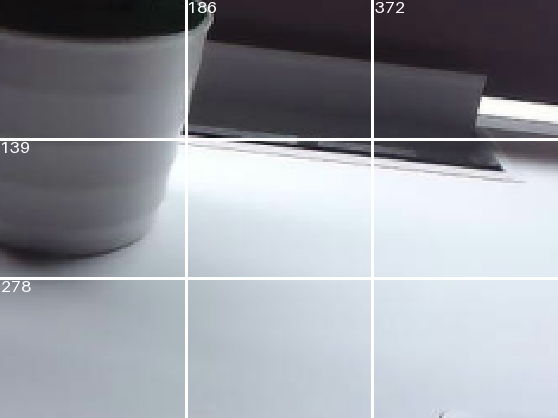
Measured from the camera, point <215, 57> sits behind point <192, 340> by thirty centimetres.
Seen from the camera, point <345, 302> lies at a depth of forty-two centimetres.
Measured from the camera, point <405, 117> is seventy-one centimetres away.
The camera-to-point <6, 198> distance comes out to forty centimetres.
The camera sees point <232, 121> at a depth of sixty-five centimetres.
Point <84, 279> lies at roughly forty centimetres from the camera.
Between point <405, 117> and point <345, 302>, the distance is thirty-three centimetres.
